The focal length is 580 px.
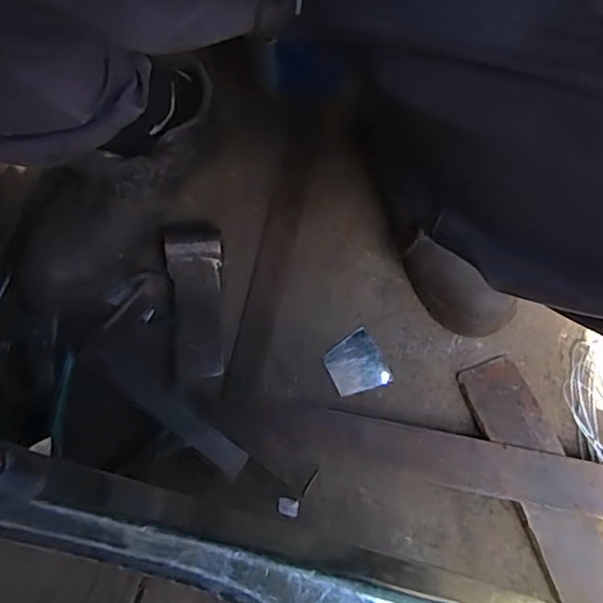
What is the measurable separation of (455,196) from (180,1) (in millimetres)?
220

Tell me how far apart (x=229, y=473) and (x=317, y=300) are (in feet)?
0.668

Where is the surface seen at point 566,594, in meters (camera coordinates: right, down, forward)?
(0.249, 0.274, 0.548)

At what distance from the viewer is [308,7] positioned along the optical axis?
339 mm

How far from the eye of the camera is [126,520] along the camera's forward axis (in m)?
0.291

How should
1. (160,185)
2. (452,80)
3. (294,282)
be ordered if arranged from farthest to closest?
(294,282)
(160,185)
(452,80)

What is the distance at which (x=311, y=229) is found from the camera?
65.5cm

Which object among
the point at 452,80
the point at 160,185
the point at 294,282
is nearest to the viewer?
the point at 452,80

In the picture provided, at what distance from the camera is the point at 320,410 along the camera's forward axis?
610 mm

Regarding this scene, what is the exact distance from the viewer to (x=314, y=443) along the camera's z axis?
1.958 ft

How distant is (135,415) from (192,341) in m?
0.093

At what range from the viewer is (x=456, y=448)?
591 mm

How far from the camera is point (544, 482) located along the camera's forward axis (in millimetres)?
570

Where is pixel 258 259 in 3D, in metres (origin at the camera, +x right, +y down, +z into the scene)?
(-0.049, -0.048, 0.660)

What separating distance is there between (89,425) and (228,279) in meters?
0.207

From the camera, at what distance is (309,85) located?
26.47 inches

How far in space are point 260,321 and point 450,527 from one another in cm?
28.8

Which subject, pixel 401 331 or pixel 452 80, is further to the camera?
pixel 401 331

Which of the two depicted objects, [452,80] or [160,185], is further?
[160,185]

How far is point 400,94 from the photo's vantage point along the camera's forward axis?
0.296 m

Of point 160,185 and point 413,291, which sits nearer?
point 160,185

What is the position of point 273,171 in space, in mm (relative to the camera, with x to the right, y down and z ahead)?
(-32, -154, 680)

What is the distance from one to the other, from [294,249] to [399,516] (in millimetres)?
302
